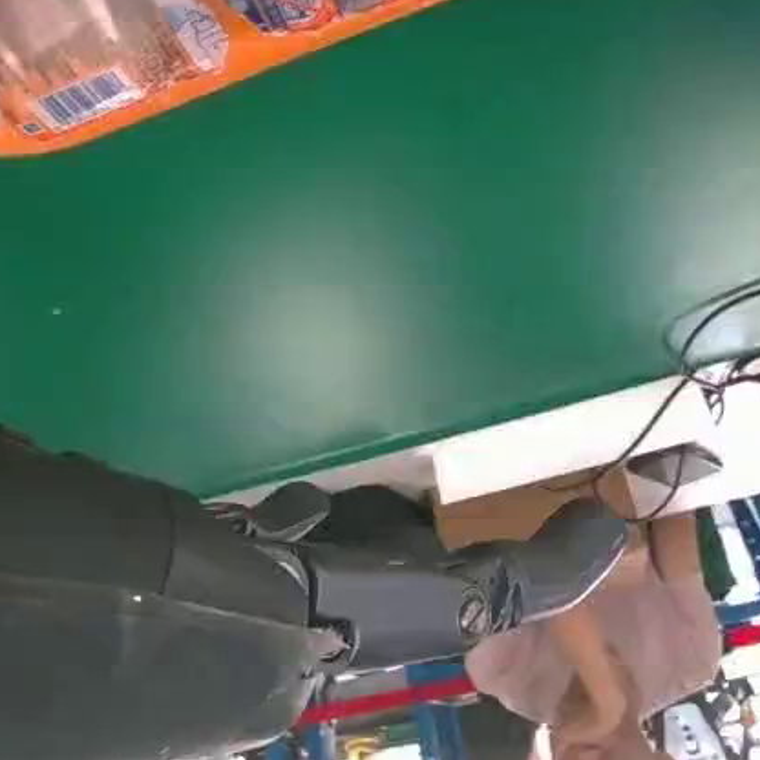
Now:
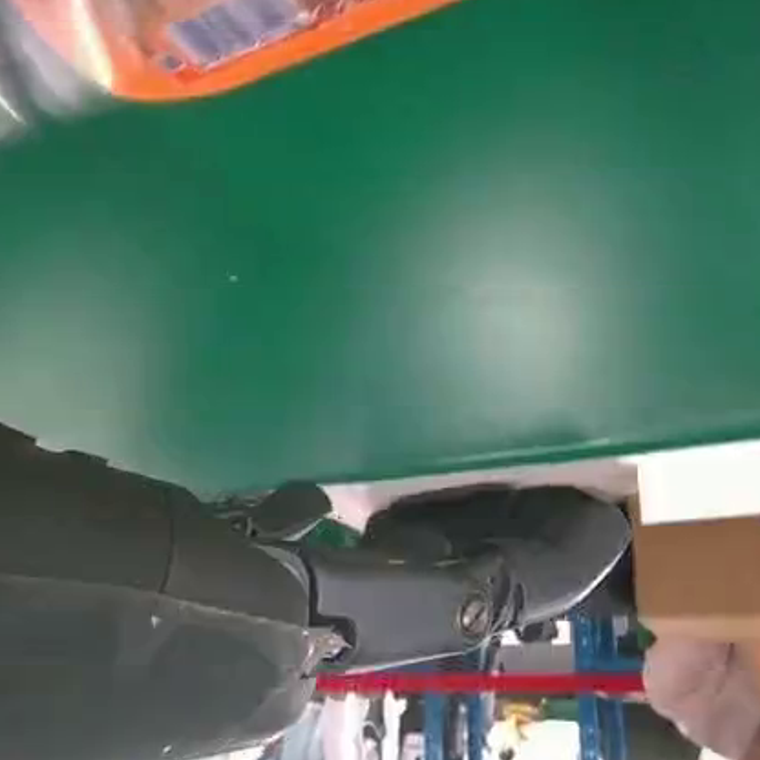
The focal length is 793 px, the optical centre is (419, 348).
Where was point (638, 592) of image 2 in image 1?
hidden
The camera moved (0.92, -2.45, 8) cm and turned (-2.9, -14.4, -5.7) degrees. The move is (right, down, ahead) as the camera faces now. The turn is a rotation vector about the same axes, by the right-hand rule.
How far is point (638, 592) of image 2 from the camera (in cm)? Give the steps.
Same point in image 1: hidden, so can't triangulate
Estimated depth ≈ 74.2 cm
